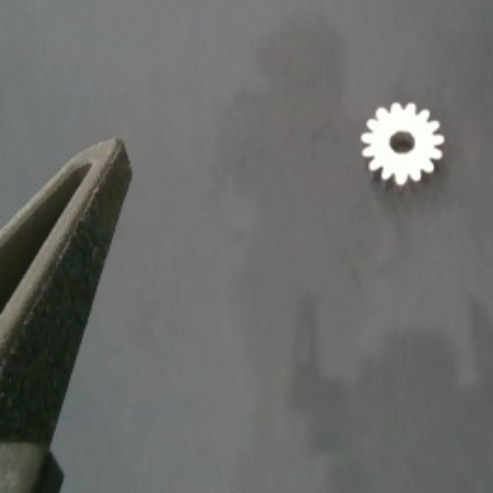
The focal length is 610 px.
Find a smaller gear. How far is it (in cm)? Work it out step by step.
Position in the image: (400, 138)
Opposite edges: (391, 105), (414, 181)
Size in the image = sqrt((414 - 391)**2 + (181 - 105)**2) = 79 px
True size ~ 5.1 cm
Depth = focal length * true size / size in the image = 610 * 5.1 / 79 = 39.4 cm
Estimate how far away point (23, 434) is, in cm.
7.8
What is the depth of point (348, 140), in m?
0.415
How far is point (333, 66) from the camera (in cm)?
42.7
